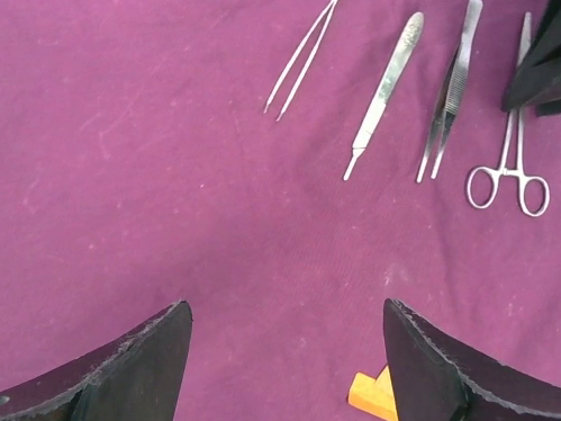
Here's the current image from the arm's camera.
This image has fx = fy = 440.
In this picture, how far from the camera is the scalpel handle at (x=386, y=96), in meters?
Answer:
0.278 m
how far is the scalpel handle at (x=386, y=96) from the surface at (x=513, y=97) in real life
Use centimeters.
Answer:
8.7 cm
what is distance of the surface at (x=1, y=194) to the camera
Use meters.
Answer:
0.236 m
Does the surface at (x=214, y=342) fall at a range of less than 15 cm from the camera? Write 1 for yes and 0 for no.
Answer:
0
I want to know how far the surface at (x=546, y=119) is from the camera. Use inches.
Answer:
11.8 in
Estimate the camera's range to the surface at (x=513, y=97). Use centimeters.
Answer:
28.2 cm
